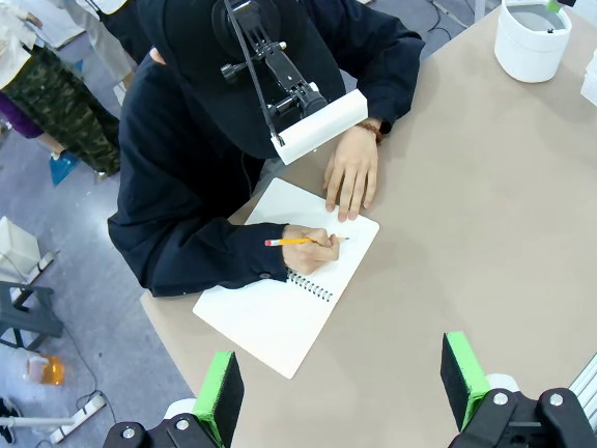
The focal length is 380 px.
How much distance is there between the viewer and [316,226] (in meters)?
0.61

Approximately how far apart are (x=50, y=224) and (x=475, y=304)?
2367 mm

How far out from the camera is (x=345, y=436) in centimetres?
48.9

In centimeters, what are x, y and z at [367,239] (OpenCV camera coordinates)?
(10.9, 2.3, 58.6)

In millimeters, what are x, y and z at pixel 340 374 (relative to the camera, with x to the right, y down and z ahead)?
(62, 223, 523)

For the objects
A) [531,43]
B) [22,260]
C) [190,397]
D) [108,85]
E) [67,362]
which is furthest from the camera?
[108,85]

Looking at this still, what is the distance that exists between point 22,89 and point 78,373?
1408mm

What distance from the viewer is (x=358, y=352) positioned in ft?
1.74

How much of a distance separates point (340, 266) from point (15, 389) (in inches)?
92.33

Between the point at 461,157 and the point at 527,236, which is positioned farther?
the point at 461,157

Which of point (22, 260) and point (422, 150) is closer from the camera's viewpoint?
point (422, 150)

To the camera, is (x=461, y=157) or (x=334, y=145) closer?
(x=461, y=157)

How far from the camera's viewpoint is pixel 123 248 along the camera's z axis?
1.947ft

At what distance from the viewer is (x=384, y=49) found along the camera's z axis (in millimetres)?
634

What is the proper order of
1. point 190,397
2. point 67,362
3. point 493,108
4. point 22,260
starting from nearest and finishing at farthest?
point 493,108 → point 190,397 → point 67,362 → point 22,260

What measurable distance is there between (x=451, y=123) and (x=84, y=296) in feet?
6.22

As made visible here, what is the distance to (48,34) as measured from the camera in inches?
103.18

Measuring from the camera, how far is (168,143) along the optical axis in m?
0.56

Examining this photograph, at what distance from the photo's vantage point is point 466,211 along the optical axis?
0.56 m

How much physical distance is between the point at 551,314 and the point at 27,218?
2779 mm

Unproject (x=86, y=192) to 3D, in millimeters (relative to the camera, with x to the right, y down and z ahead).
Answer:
(-1268, -199, 2001)

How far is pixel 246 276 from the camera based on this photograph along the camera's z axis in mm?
579

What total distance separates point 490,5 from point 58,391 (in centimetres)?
337.7
